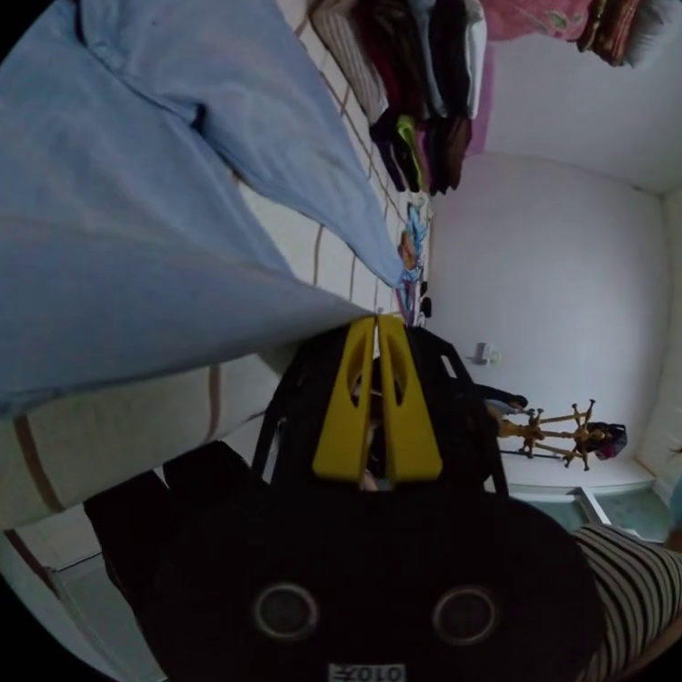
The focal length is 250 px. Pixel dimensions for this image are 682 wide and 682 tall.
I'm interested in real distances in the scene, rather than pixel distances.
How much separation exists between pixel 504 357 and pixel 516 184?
1.50 meters

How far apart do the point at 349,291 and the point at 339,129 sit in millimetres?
363

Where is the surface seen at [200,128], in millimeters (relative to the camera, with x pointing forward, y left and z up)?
(169, 142, 197)

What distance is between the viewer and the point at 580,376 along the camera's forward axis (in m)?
1.50

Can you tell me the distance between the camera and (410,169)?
69.9cm

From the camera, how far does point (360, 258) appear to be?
634 mm

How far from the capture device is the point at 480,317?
1.84 meters

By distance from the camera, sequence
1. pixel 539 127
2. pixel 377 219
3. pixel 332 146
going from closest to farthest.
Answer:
1. pixel 332 146
2. pixel 377 219
3. pixel 539 127

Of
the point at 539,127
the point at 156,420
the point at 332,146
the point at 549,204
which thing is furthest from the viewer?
the point at 549,204

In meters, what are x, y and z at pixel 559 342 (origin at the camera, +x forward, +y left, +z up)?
(1.565, -1.763, -0.043)

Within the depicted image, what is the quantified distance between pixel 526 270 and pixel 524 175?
870 mm

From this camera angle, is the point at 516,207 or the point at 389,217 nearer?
the point at 389,217

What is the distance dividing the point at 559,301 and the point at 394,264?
5.537ft

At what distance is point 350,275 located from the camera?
59.6 centimetres

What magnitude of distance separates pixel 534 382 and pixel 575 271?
0.99m

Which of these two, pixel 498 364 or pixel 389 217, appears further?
pixel 498 364

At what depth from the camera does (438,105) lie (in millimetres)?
390

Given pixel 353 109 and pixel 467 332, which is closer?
pixel 353 109

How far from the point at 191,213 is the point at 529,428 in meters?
1.59

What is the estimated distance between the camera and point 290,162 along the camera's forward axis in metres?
0.30

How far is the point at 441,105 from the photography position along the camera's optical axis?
15.37 inches

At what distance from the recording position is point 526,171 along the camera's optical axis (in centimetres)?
147.9

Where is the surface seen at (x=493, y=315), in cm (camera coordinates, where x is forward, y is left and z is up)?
(179.5, -123.0, 19.5)
